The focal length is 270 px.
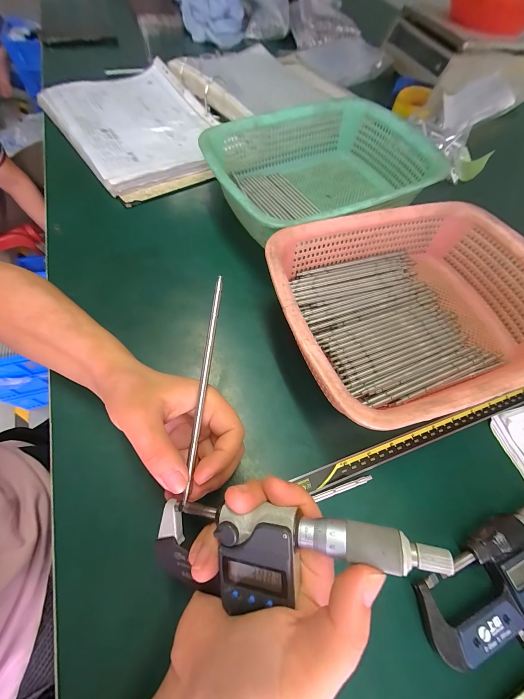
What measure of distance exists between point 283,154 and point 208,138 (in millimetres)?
142

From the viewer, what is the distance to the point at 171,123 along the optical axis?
0.46 m

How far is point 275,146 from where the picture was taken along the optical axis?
1.372ft

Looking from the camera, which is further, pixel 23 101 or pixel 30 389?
pixel 23 101

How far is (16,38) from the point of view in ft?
3.46

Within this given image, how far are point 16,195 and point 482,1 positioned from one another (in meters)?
1.31

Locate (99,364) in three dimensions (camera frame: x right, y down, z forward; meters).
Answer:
(-0.120, 0.011, 0.198)

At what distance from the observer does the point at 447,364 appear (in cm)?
28.3

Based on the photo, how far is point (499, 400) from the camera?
11.19 inches

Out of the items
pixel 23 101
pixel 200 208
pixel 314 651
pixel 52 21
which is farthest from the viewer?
pixel 23 101

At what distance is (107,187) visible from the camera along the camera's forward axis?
14.66 inches

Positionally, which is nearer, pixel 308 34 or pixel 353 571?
pixel 353 571

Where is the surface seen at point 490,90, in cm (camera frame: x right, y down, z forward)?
(40.9, -46.4, 47.9)

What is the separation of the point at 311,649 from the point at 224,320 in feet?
0.88

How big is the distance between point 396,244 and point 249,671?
0.40 meters

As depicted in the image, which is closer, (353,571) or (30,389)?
(353,571)

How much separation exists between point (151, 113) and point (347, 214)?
417mm

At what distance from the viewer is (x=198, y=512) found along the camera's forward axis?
162 mm

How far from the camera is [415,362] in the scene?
0.28m

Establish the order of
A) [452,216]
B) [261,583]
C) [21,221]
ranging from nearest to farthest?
[261,583] < [452,216] < [21,221]

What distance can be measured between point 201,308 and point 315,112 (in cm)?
35.9

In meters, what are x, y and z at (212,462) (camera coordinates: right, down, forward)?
(-0.032, 0.073, 0.172)

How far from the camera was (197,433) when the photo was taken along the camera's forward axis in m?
0.18
